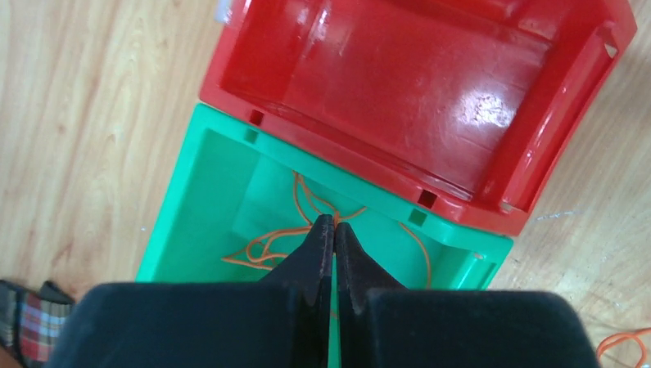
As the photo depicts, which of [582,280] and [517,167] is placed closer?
[517,167]

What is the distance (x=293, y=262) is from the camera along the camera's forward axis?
0.10m

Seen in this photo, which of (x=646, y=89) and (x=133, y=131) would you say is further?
(x=133, y=131)

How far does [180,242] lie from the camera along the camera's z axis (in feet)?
0.67

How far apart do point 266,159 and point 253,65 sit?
0.252ft

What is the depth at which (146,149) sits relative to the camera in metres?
0.29

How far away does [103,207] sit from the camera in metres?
0.30

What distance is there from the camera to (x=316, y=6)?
230 mm

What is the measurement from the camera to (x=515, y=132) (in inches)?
7.75

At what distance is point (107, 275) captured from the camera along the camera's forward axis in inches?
12.23

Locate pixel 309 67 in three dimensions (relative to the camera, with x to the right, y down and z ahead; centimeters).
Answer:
(-1.0, -7.9, 24.0)

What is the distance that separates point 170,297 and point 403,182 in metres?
0.13

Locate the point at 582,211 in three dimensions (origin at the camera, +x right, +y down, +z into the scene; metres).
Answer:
(0.157, 0.017, 0.208)

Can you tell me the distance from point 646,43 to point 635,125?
0.04 m

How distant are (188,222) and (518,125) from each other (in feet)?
0.65

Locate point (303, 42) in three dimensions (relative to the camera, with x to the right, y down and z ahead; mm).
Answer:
(-15, -95, 235)

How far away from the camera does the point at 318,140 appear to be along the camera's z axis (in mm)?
165

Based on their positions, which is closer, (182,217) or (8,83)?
(182,217)

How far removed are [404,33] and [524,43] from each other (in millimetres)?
72

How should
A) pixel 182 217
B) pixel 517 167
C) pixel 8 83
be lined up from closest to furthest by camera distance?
pixel 517 167, pixel 182 217, pixel 8 83

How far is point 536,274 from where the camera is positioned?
21.9 centimetres

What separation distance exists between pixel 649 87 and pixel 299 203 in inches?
8.76

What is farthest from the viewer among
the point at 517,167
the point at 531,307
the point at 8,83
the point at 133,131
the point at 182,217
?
the point at 8,83
